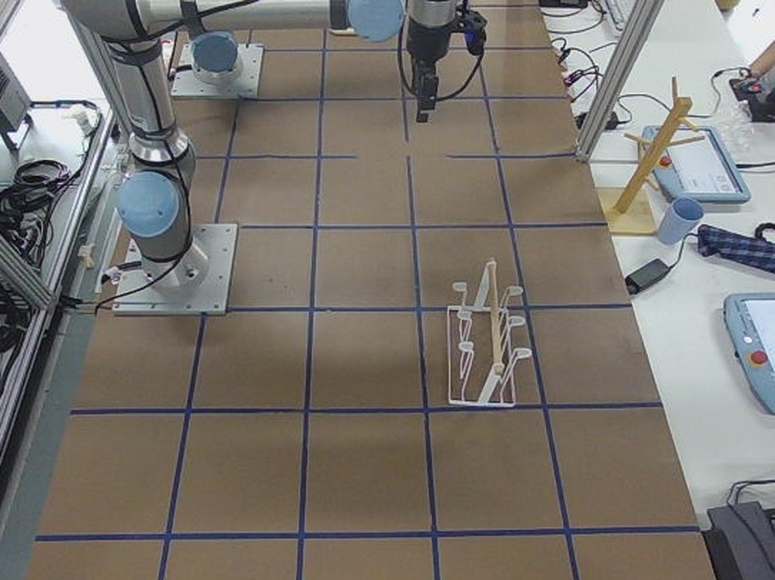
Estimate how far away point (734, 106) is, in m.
1.593
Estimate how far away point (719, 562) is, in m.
0.913
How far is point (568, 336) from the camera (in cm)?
114.1
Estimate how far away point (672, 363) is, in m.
1.191
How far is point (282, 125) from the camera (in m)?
1.491
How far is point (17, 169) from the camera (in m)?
2.302
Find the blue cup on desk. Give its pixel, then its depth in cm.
(684, 213), 130.5 cm
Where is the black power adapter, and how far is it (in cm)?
(655, 269), 130.1 cm
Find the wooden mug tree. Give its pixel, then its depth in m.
(628, 209), 1.398 m
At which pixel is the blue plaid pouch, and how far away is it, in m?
(771, 249), 1.296 m
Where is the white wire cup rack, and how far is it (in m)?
(482, 357), 1.114 m
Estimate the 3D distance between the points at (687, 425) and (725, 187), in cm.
71.4
